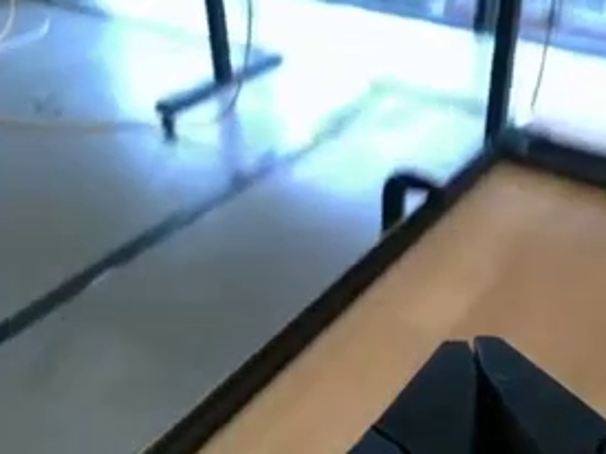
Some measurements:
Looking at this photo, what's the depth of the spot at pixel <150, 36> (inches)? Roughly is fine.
Approximately 159 in.
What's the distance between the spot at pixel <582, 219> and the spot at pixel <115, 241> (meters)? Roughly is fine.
Somewhere around 1.81 m.
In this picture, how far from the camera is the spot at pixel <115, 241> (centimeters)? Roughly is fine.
It's about 238 cm away.
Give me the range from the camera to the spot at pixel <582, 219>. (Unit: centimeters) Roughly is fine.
Maybe 82 cm.
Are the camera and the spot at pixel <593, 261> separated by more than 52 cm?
yes
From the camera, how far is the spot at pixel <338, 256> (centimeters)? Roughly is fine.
It's roughly 225 cm from the lens.
